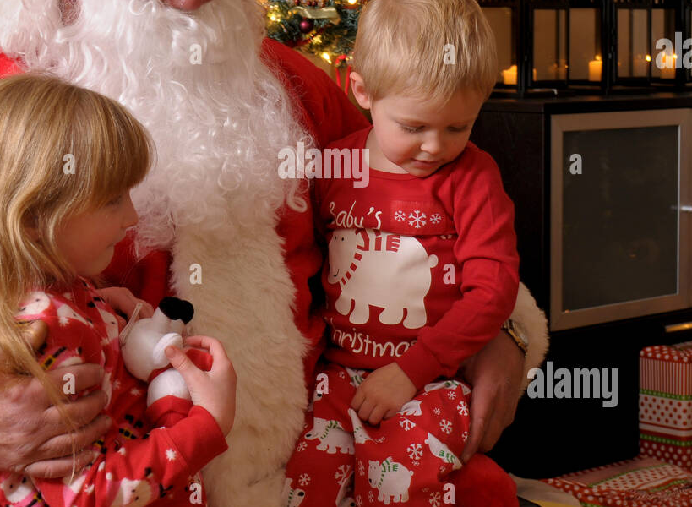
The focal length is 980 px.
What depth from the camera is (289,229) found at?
71.7 inches

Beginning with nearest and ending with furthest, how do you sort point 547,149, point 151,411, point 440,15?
point 151,411
point 440,15
point 547,149

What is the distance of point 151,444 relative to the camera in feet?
4.17

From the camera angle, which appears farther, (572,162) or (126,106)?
(572,162)

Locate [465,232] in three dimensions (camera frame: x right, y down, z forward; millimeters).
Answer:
(209, -37, 1726)

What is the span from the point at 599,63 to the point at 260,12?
2085mm

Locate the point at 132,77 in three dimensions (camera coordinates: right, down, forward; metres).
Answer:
(-0.37, -0.30, 1.68)

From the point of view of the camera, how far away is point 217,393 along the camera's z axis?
1.33 m

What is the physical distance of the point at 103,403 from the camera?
130 centimetres

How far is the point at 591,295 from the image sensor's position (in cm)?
317

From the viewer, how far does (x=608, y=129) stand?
3104 mm

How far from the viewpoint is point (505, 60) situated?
12.3ft

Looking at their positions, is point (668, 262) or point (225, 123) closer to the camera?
point (225, 123)

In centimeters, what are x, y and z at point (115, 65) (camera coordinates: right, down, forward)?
(-40, -33, 168)

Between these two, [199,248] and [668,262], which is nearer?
[199,248]

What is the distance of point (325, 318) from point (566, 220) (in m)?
1.43

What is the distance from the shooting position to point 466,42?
162cm

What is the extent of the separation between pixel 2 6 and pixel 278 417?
2.78 feet

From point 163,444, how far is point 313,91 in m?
0.94

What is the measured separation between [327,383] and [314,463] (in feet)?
0.50

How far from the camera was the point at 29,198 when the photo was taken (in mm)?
1232

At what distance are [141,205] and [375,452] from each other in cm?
56

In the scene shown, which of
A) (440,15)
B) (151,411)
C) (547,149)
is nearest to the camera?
(151,411)
